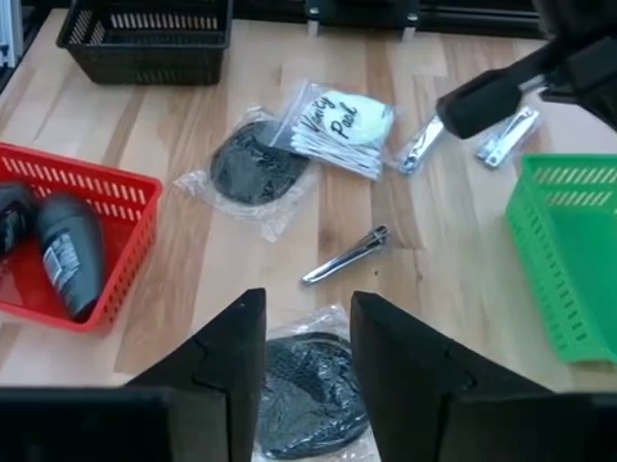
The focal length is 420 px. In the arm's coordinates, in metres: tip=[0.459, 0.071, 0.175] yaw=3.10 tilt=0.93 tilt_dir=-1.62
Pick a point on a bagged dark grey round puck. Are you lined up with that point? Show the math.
Bagged dark grey round puck: at (300, 393)
Spot straight below the gripper: (282, 418)
Error right in the image ~ 0.011 m
Error up in the image ~ 0.014 m
Image right, in the arm's axes = (cos(yaw), sin(yaw)) = (cos(3.10), sin(3.10)) = (-0.999, 0.042)
Image up, in the arm's axes = (-sin(yaw), cos(yaw)) = (-0.042, -0.999)
Move = error right * image right + error up * image up = 0.011 * (-0.999, 0.042) + 0.014 * (-0.042, -0.999) = (-0.012, -0.014) m
Target = tip + move = (0.459, 0.071) + (-0.012, -0.014) = (0.447, 0.057) m
Distance to move = sqrt((-0.012)**2 + (-0.014)**2) = 0.018 m
Lined up (within 0.02 m)? 0.018 < 0.02, so yes
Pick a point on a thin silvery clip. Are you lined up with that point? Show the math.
Thin silvery clip: at (346, 254)
Spot straight below the gripper: (282, 418)
Error right in the image ~ 0.050 m
Error up in the image ~ 0.115 m
Image right, in the arm's axes = (cos(yaw), sin(yaw)) = (cos(3.10), sin(3.10)) = (-0.999, 0.042)
Image up, in the arm's axes = (-sin(yaw), cos(yaw)) = (-0.042, -0.999)
Move = error right * image right + error up * image up = 0.050 * (-0.999, 0.042) + 0.115 * (-0.042, -0.999) = (-0.055, -0.113) m
Target = tip + move = (0.459, 0.071) + (-0.055, -0.113) = (0.404, -0.042) m
Distance to move = sqrt((-0.055)**2 + (-0.113)**2) = 0.126 m
Lined up (within 0.02 m)? 0.126 >= 0.02, so no
